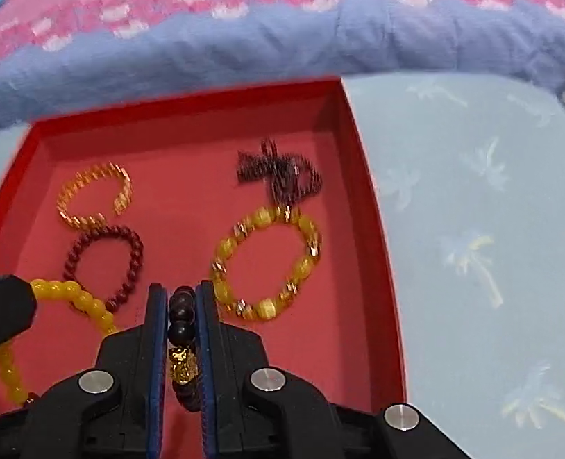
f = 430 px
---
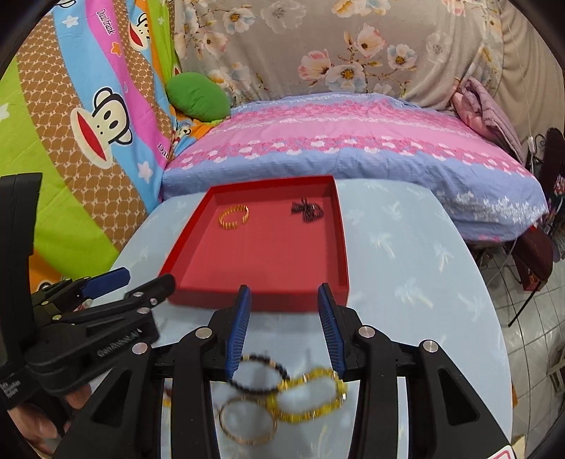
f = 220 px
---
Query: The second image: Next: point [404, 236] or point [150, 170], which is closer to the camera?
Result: Point [404, 236]
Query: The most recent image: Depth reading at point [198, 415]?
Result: 1.6 inches
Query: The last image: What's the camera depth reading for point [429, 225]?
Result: 12.3 inches
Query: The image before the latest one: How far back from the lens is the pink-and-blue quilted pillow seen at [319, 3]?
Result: 15.2 inches
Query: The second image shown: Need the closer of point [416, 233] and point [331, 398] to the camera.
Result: Point [331, 398]
